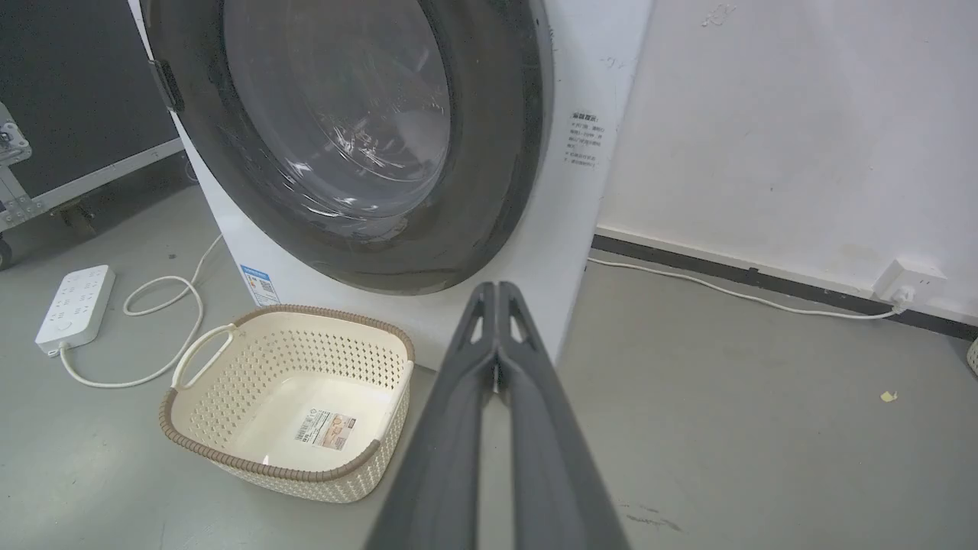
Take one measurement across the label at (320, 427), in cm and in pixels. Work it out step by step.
Actual size ≈ 8.1 cm
Edge pixels: (302, 423), (348, 435)
Size in the image = sqrt((348 - 302)^2 + (435 - 423)^2) = 48 px
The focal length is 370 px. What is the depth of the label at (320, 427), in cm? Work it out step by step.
Depth = focal length * actual size / size in the image = 370 * 8.1 / 48 = 62.4 cm
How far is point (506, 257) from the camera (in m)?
0.453
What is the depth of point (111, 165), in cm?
95.2
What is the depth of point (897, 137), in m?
0.652
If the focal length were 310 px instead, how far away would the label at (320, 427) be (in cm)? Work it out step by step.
Depth = focal length * actual size / size in the image = 310 * 8.1 / 48 = 52.3 cm
